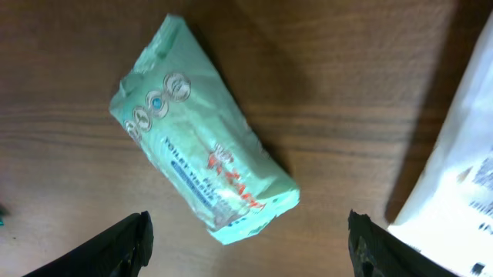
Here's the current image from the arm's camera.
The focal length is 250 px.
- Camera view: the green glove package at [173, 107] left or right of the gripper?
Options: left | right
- left
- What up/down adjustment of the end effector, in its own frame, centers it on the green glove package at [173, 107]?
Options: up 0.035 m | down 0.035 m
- up 0.035 m
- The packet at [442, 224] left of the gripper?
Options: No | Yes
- No
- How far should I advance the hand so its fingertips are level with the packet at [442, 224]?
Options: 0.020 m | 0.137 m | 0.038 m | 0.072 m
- 0.020 m
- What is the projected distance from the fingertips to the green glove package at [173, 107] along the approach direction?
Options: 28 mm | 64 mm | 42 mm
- 42 mm
